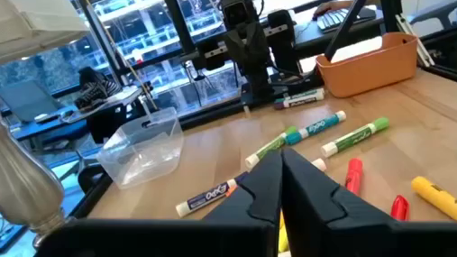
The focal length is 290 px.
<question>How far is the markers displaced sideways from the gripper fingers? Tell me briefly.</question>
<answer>From here, 13.6 centimetres right.</answer>
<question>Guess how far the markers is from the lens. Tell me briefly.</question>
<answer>Somewhere near 44.5 centimetres.</answer>
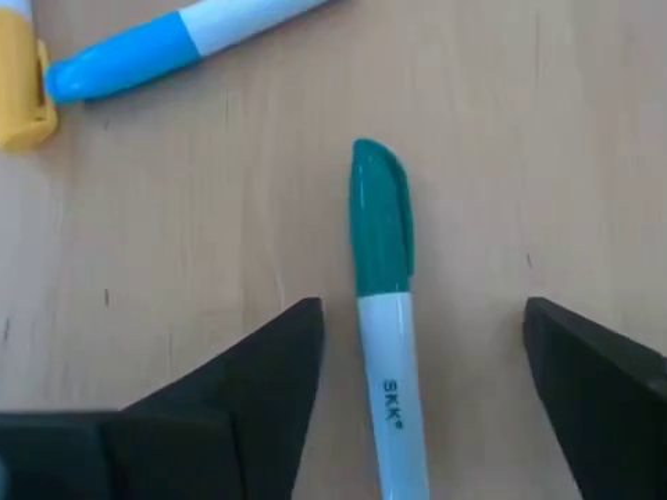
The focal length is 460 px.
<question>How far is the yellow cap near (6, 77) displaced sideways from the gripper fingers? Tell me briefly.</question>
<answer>From here, 10.0 centimetres left.</answer>
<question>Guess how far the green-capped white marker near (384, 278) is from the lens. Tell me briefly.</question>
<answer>Somewhere near 9.8 centimetres.</answer>
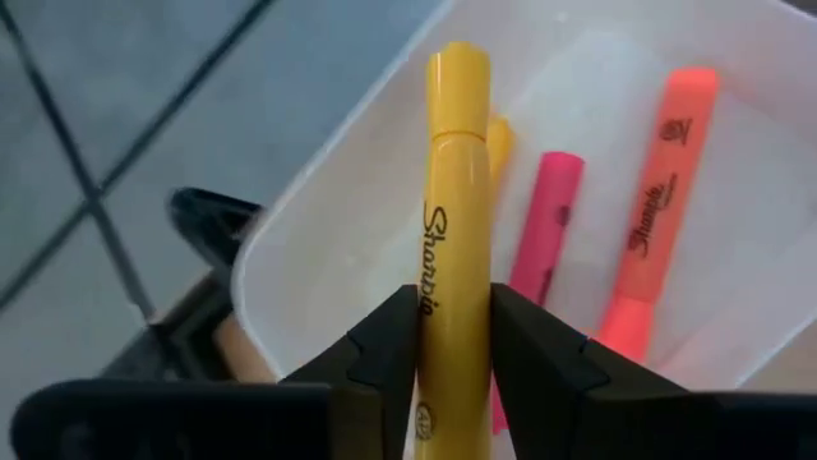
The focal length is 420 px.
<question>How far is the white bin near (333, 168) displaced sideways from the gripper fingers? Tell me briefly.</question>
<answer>From here, 3.7 centimetres left.</answer>
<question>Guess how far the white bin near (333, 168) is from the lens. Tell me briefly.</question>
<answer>Somewhere near 13.8 centimetres.</answer>
